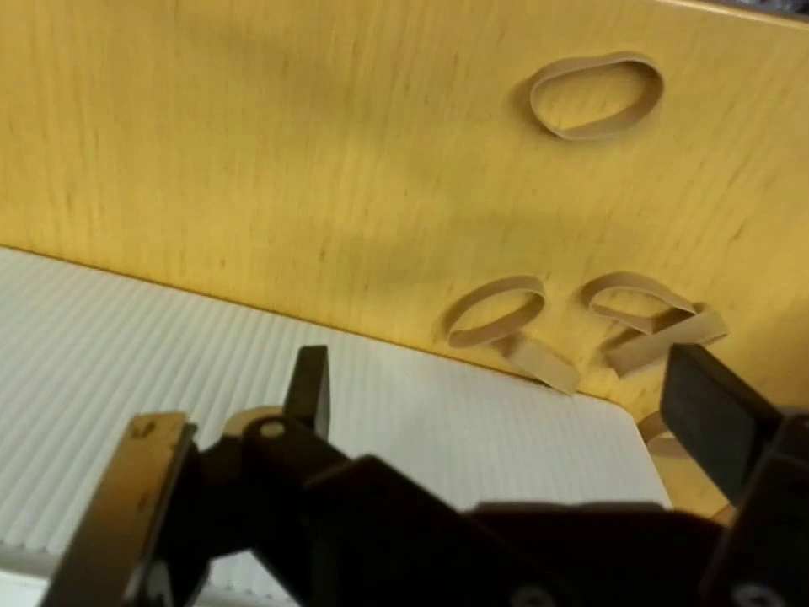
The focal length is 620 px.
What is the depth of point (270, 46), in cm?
24.3
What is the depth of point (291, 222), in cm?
28.7
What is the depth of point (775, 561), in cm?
7.3
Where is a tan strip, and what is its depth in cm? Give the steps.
Position in the image: (605, 127)
Edges: (530, 103), (662, 90)
Apparent size = √((662 − 530)² + (103 − 90)²) = 133 px
Physical size ≈ 5.1 cm
Distance = focal length × physical size ÷ apparent size = 620 × 5.1 ÷ 133 = 23.8 cm
